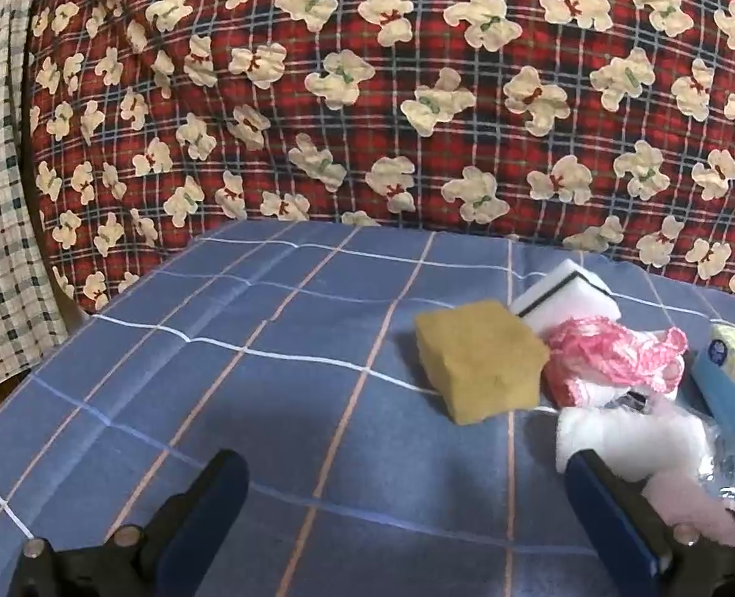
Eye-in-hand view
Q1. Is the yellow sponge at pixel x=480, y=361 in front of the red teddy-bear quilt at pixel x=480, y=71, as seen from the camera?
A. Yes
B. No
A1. A. Yes

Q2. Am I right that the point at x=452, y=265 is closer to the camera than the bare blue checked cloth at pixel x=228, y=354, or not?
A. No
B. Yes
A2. A. No

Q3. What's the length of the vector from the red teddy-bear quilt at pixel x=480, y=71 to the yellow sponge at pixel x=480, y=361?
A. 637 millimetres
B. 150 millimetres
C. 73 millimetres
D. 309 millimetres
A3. D. 309 millimetres

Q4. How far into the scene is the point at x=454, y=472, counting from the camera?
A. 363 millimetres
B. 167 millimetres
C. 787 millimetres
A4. B. 167 millimetres

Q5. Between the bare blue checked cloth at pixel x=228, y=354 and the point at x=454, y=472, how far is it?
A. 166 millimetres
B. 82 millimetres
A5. A. 166 millimetres

